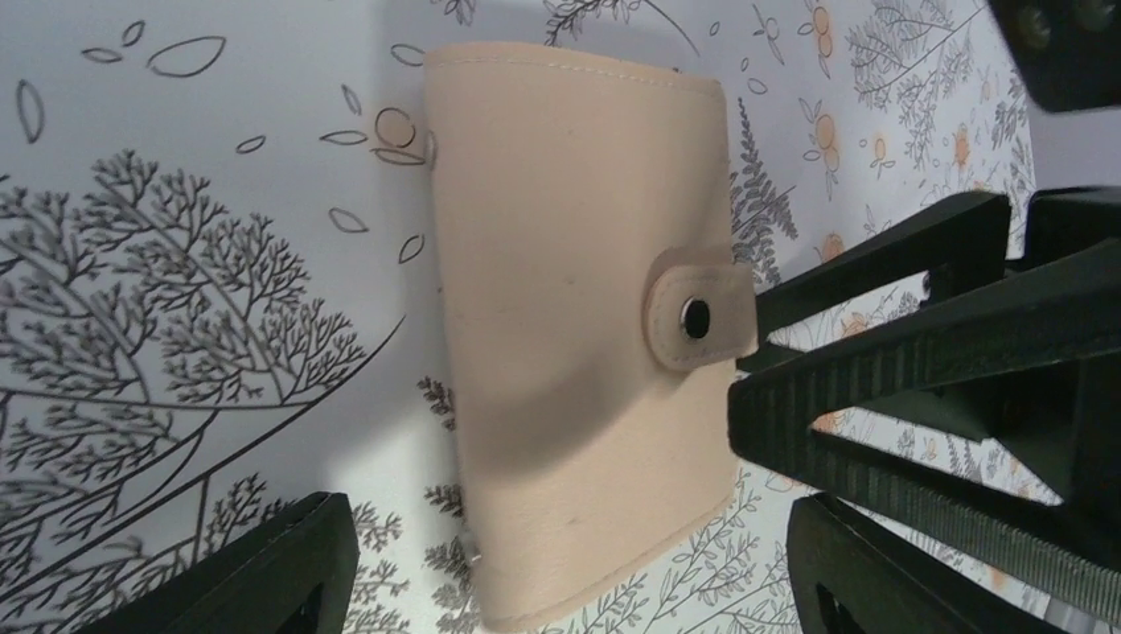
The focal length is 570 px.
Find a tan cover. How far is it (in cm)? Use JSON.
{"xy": [582, 171], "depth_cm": 10.4}
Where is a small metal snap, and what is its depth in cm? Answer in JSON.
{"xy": [694, 311], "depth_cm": 12.2}
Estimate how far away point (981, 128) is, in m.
0.292
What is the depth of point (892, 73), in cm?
22.7
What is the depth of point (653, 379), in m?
0.119
